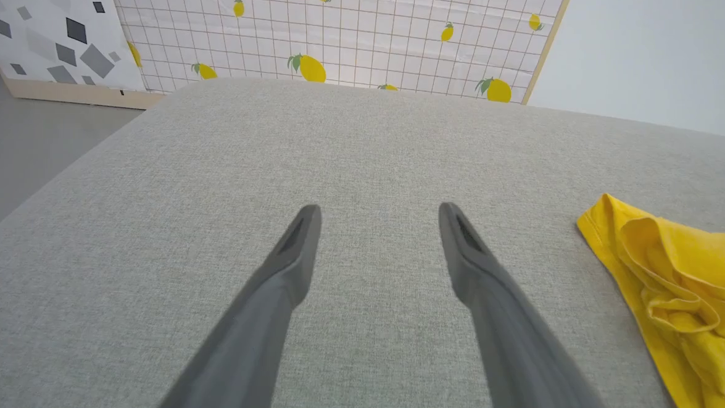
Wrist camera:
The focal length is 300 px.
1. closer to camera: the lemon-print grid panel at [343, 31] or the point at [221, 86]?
I'd say the point at [221, 86].
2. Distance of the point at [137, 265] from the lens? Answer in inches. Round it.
Looks like 8 in.
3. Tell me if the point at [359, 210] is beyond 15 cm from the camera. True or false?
True
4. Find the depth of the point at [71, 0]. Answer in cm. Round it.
Depth: 82 cm.
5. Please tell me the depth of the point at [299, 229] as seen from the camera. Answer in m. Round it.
Somewhere near 0.10 m.
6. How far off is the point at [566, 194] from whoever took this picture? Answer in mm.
268 mm, roughly.
